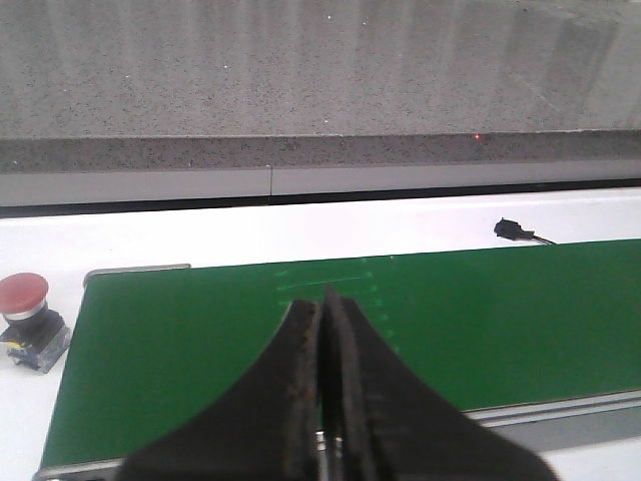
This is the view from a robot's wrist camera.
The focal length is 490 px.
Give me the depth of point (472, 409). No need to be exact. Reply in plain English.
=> The camera is 32 centimeters from point (472, 409).
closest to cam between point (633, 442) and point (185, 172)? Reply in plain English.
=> Point (633, 442) is closest.
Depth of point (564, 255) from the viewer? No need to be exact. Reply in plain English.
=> About 44 centimeters.
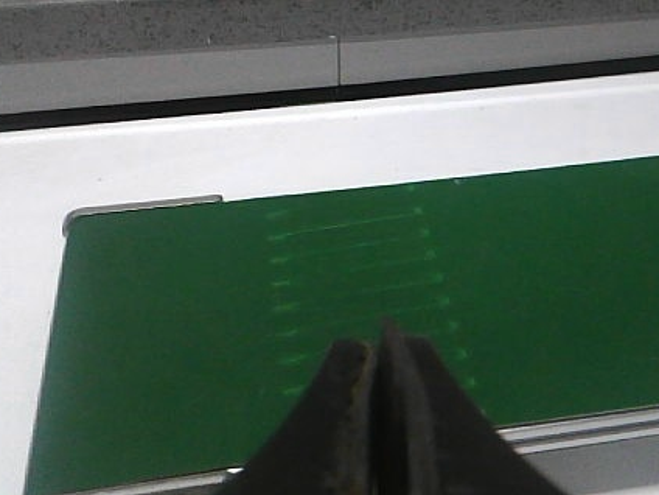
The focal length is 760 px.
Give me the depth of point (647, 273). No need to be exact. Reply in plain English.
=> The camera is 36 centimeters from point (647, 273).
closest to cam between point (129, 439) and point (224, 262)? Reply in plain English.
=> Point (129, 439) is closest.
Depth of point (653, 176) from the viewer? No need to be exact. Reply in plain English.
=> About 40 centimeters.
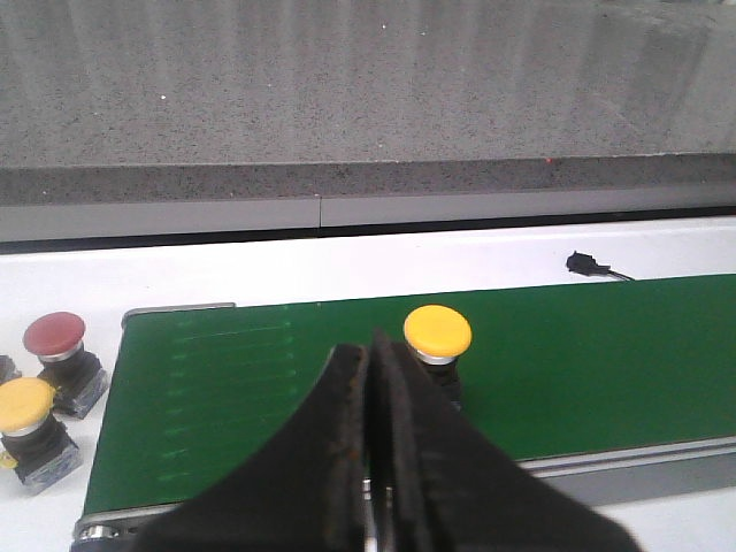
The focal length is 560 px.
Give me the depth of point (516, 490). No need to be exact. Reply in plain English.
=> The camera is 7 centimeters from point (516, 490).
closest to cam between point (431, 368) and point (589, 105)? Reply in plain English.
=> Point (431, 368) is closest.
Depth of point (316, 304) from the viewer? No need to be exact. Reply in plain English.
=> About 43 centimeters.
